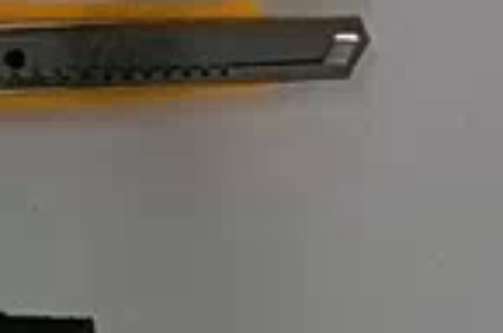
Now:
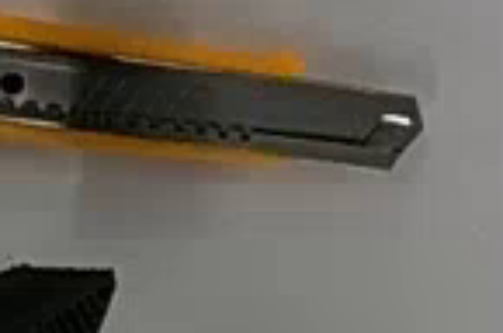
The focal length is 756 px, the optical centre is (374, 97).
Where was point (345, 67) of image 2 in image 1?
[294, 1]
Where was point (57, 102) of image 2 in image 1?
[58, 68]
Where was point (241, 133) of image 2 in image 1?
[219, 69]
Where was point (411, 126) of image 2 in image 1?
[359, 40]
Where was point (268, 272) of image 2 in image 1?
[259, 183]
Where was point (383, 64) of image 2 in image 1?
out of view
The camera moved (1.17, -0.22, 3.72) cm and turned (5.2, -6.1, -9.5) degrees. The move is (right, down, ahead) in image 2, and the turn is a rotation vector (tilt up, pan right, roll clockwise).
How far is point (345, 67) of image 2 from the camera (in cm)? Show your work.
Match in image 1: (294, 1)
Lens distortion: small
With the camera's turn undone = (294, 1) rotated by (-5.2, 6.1, 9.5) degrees = (386, 65)
Disparity in x = 386 - 345 = 41 px
Pixels from centre = 386 - 374 = 12 px
Depth = (focal length * move right - pixels from centre * move ahead) / disparity = (756 * 1.17 - 12 * 3.72) / 41 = (884.52 - 44.64) / 41 = 839.88 / 41 = 20.5 cm
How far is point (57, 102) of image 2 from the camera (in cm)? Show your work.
Match in image 1: (58, 68)
Lens distortion: small
With the camera's turn undone = (58, 68) rotated by (-5.2, 6.1, 9.5) degrees = (152, 93)
Disparity in x = 152 - 57 = 95 px
Pixels from centre = 152 - 374 = -222 px
Depth = (focal length * move right - pixels from centre * move ahead) / disparity = (756 * 1.17 - (-222) * 3.72) / 95 = (884.52 - (-825.84)) / 95 = 1710.36 / 95 = 18.0 cm
